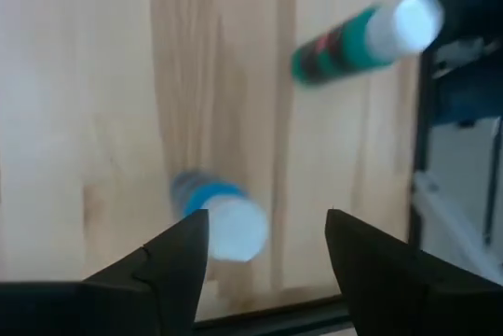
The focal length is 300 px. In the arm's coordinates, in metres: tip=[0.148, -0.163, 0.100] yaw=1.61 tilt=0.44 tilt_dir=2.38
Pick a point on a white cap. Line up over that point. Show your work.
White cap: pixel (238, 223)
Going straight down, the gripper lands at: (248, 210)
Offset right in the picture ≈ -0.004 m
Offset up in the picture ≈ -0.005 m
Picture right, in the arm's axes = (cos(yaw), sin(yaw)) = (cos(1.61), sin(1.61)) = (-0.039, 0.999)
Picture up, in the arm's axes = (-sin(yaw), cos(yaw)) = (-0.999, -0.039)
Move = offset right * picture right + offset up * picture up = -0.004 * (-0.039, 0.999) + (-0.005) * (-0.999, -0.039) = (0.005, -0.004) m
Goal = tip + move = (0.148, -0.163) + (0.005, -0.004) = (0.153, -0.167) m
Distance to move = sqrt(0.005^2 + (-0.004)^2) = 0.006 m
Lined up before the move (within 0.02 m)? 0.006 < 0.02, so yes
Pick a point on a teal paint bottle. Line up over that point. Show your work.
Teal paint bottle: pixel (391, 31)
Going straight down, the gripper lands at: (248, 210)
Offset right in the picture ≈ 0.073 m
Offset up in the picture ≈ 0.086 m
Picture right, in the arm's axes = (cos(yaw), sin(yaw)) = (cos(1.61), sin(1.61)) = (-0.039, 0.999)
Picture up, in the arm's axes = (-sin(yaw), cos(yaw)) = (-0.999, -0.039)
Move = offset right * picture right + offset up * picture up = 0.073 * (-0.039, 0.999) + 0.086 * (-0.999, -0.039) = (-0.089, 0.070) m
Goal = tip + move = (0.148, -0.163) + (-0.089, 0.070) = (0.059, -0.093) m
Distance to move = sqrt((-0.089)^2 + 0.070^2) = 0.113 m
Lined up before the move (within 0.02 m)? 0.113 >= 0.02, so no
